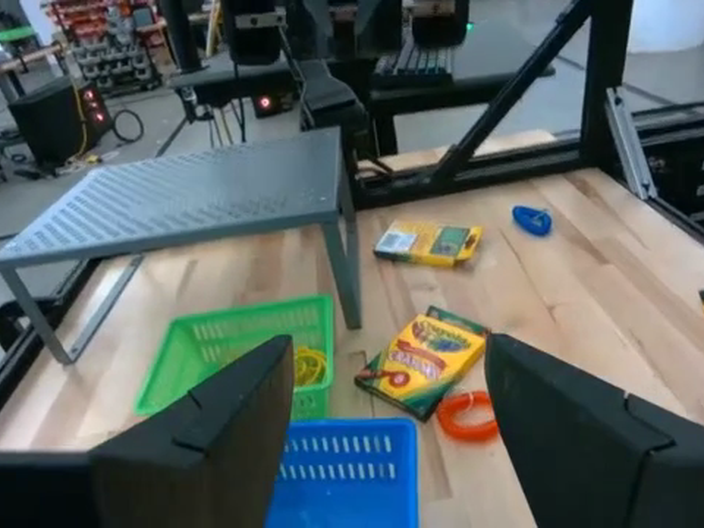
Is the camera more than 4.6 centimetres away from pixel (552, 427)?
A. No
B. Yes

B

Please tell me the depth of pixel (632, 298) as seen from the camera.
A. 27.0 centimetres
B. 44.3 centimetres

B

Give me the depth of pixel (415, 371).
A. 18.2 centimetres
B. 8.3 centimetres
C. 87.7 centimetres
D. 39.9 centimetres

D

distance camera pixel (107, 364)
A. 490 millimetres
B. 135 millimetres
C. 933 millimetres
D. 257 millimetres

A

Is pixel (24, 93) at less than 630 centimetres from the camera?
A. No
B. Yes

B

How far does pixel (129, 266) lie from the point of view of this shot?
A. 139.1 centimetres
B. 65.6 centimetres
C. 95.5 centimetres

B

